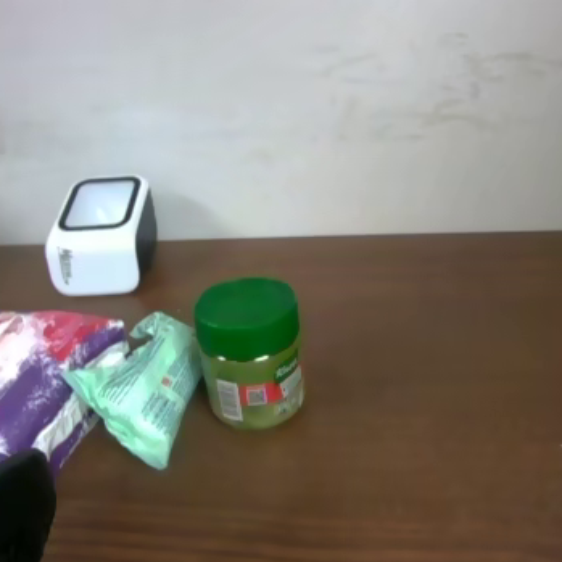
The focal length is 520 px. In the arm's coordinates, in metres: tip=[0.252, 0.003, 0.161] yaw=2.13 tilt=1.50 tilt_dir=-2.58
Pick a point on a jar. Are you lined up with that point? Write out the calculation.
Jar: at (250, 350)
Going straight down, the gripper lands: below the image
Error right in the image ≈ -0.042 m
Error up in the image ≈ 0.193 m
Image right, in the arm's axes = (cos(yaw), sin(yaw)) = (cos(2.13), sin(2.13)) = (-0.531, 0.848)
Image up, in the arm's axes = (-sin(yaw), cos(yaw)) = (-0.848, -0.531)
Move = error right × image right + error up × image up = -0.042 × (-0.531, 0.848) + 0.193 × (-0.848, -0.531) = (-0.141, -0.138) m
Goal = tip + move = (0.252, 0.003) + (-0.141, -0.138) = (0.111, -0.135) m
Length of the move = √((-0.141)² + (-0.138)²) = 0.197 m
Lined up (within 0.02 m)? 0.197 ≥ 0.02, so no
